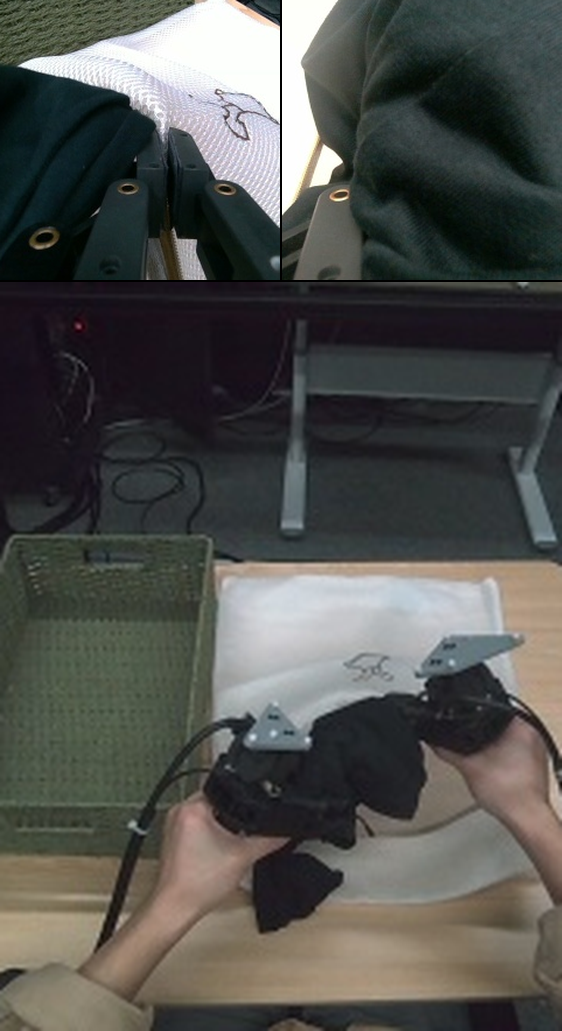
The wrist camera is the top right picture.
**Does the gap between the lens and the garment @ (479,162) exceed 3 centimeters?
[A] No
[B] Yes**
[B] Yes

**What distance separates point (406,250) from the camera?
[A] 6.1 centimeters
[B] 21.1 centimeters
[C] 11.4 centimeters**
[A] 6.1 centimeters

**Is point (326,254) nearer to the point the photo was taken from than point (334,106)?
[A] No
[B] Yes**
[B] Yes

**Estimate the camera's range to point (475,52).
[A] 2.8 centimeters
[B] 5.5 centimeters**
[B] 5.5 centimeters

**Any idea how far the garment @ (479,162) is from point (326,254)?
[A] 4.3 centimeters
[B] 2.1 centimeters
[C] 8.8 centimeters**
[A] 4.3 centimeters

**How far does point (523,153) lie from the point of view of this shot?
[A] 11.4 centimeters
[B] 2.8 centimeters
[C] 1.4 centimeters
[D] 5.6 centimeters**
[D] 5.6 centimeters

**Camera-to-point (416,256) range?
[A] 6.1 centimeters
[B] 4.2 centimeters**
[A] 6.1 centimeters

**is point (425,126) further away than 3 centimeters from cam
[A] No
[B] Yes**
[B] Yes

